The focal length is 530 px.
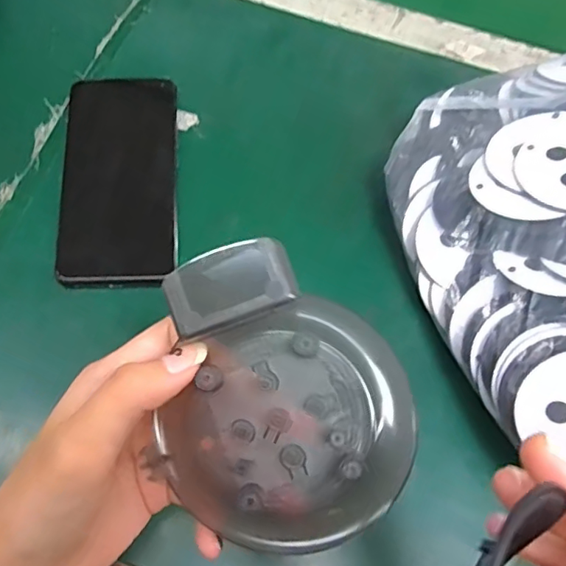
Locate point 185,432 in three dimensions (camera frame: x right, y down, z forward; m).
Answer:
(-0.036, 0.055, 0.185)

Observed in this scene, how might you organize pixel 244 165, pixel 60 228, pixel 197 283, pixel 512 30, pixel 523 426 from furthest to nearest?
pixel 512 30, pixel 244 165, pixel 60 228, pixel 523 426, pixel 197 283

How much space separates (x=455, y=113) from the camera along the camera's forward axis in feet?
1.174

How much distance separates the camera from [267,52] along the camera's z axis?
1.334 ft

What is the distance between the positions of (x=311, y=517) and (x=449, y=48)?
0.372m

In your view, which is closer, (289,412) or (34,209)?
(289,412)

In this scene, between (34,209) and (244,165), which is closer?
(34,209)

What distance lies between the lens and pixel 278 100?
15.48 inches

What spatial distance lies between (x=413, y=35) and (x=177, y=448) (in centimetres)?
37.0

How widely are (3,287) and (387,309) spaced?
231mm

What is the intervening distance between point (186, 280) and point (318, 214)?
19.9 centimetres

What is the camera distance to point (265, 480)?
0.601 feet

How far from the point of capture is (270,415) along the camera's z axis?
0.607ft

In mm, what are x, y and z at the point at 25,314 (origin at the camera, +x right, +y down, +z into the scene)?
(-151, 18, 288)

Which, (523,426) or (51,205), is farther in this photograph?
(51,205)

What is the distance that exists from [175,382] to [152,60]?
293 millimetres

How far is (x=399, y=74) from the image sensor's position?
1.351 ft

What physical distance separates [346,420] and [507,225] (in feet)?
0.553

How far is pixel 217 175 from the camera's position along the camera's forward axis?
353mm

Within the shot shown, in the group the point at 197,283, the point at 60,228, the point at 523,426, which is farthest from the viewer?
the point at 60,228

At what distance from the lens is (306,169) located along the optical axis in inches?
14.79

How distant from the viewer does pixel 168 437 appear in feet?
0.606

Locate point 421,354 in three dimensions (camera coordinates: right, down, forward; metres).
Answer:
(0.077, 0.042, 0.314)
